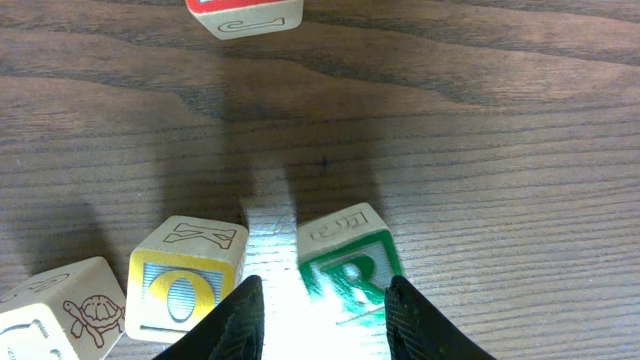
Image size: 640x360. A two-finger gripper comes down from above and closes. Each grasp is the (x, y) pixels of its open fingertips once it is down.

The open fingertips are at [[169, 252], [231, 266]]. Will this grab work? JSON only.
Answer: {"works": false, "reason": "too_narrow"}

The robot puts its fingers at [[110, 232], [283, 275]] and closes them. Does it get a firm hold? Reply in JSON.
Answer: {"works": true}

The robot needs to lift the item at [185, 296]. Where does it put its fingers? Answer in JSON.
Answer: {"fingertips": [[122, 225], [253, 291]]}

